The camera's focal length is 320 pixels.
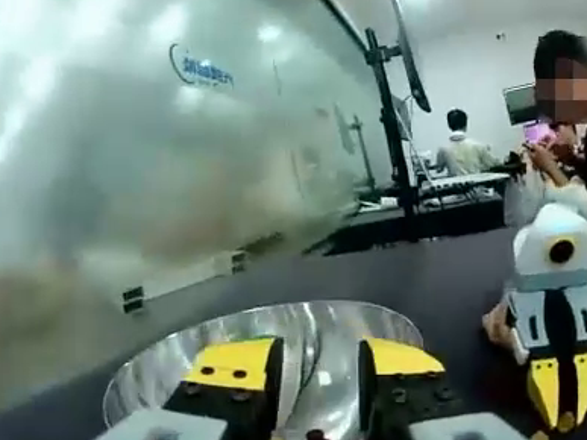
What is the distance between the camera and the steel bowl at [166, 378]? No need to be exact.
Looks like 0.21 meters.
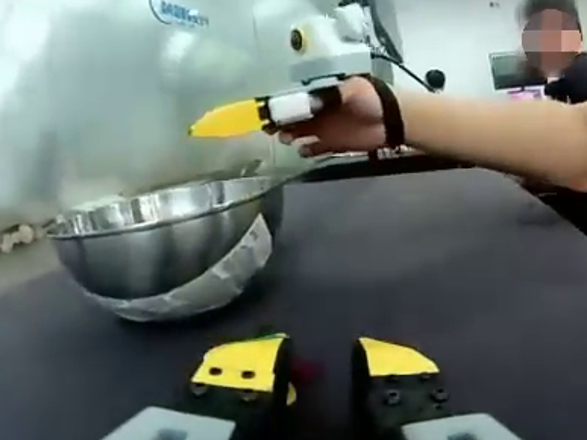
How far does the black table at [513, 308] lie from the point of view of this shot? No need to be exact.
Roughly 0.17 meters.
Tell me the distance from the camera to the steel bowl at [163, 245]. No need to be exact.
Somewhere near 0.16 meters.
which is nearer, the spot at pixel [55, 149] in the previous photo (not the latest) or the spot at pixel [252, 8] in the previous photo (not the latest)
The spot at pixel [55, 149] in the previous photo (not the latest), by the look of it.
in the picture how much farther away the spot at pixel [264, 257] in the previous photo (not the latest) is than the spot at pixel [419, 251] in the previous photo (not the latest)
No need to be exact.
0.28 meters behind.
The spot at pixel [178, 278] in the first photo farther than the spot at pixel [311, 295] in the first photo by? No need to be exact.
0.09 meters farther.
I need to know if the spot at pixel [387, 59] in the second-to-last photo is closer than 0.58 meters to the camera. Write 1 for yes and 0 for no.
0
